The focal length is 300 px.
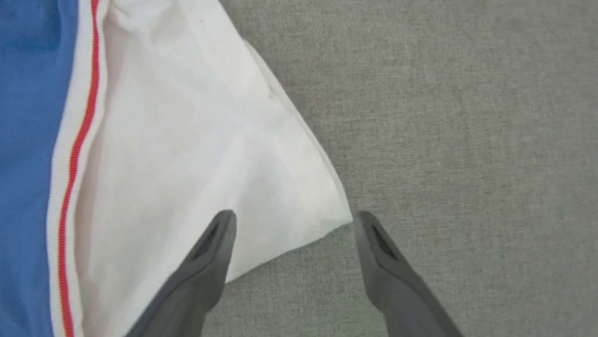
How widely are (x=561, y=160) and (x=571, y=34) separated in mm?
81

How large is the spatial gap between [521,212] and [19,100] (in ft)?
0.795

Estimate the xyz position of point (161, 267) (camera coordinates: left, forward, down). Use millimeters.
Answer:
(58, 124, 42)

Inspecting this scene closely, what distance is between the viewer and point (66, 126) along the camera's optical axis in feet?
0.408

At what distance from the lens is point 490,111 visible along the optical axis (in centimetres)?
15.6

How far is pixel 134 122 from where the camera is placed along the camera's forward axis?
13.2cm

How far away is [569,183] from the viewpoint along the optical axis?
151 mm

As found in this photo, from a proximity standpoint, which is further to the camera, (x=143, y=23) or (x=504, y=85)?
(x=504, y=85)

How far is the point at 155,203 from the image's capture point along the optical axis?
0.422 ft

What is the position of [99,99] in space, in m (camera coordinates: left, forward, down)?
(0.086, 0.128, -0.030)

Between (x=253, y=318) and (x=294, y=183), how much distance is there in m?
0.066

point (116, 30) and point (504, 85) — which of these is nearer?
point (116, 30)

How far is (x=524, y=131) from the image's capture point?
0.506ft

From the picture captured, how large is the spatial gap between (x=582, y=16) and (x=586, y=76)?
4.4cm

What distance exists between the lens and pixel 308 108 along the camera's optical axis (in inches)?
5.90

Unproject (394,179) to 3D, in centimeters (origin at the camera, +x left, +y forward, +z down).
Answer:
(-4.6, 14.5, 0.6)

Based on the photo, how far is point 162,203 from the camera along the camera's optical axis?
0.423ft

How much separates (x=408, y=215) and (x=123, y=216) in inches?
5.05

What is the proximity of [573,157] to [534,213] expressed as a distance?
0.130ft

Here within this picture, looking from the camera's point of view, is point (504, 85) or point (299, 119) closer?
point (299, 119)

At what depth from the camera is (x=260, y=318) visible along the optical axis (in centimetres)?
13.5
